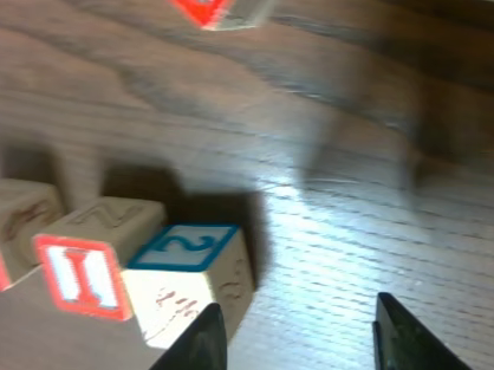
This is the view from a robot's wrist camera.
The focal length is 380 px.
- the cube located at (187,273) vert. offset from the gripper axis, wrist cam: 0.4 cm up
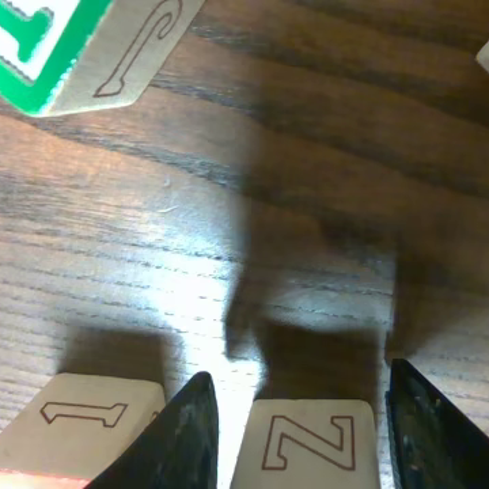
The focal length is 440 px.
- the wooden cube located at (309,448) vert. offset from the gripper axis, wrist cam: 0.6 cm down
